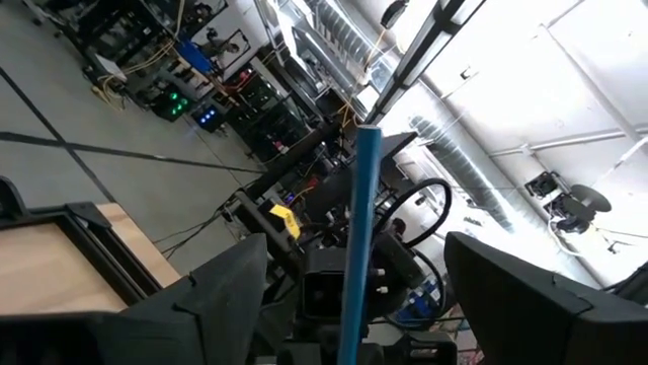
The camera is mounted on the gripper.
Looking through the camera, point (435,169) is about 4.91 m away.
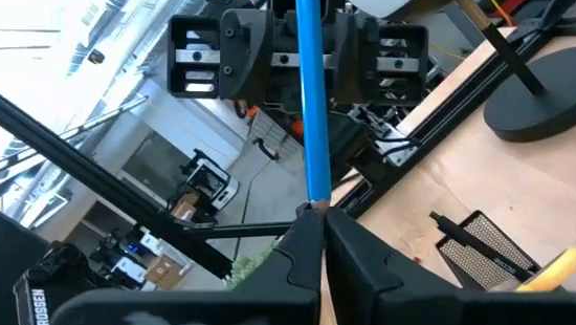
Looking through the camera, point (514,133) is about 0.45 m away.
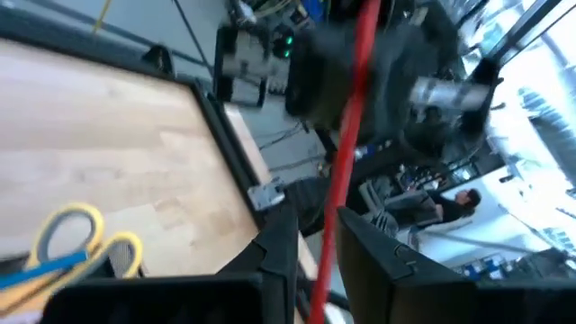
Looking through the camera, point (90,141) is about 0.41 m away.
